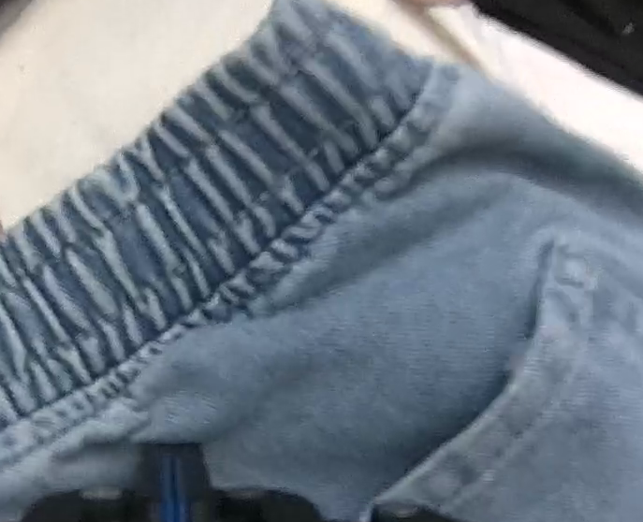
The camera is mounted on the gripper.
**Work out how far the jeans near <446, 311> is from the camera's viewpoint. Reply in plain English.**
The jeans near <446, 311> sits 14.9 centimetres from the camera.

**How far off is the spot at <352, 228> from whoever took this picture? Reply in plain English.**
The distance between the lens and the spot at <352, 228> is 14.3 centimetres.

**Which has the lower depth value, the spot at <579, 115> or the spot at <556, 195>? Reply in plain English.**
In the depth comparison of the spot at <579, 115> and the spot at <556, 195>, the closer one is the spot at <556, 195>.

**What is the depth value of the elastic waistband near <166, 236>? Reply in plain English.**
Seen from the camera, the elastic waistband near <166, 236> lies at a depth of 13.6 centimetres.

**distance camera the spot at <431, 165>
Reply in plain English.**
The estimated depth of the spot at <431, 165> from the camera is 14.5 centimetres.

